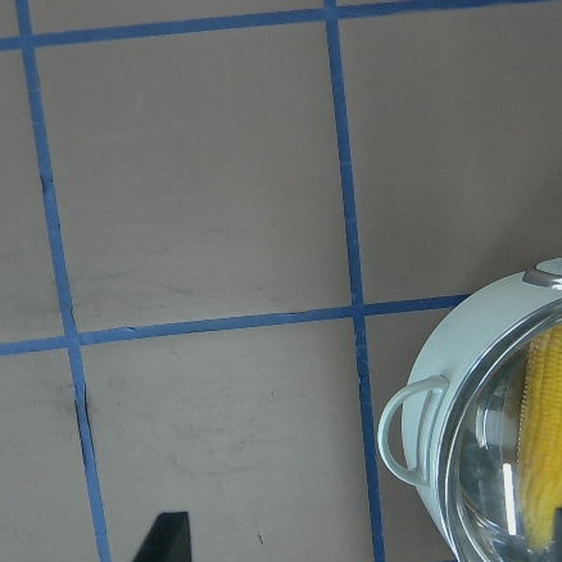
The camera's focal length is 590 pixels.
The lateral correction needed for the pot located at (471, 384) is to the right.
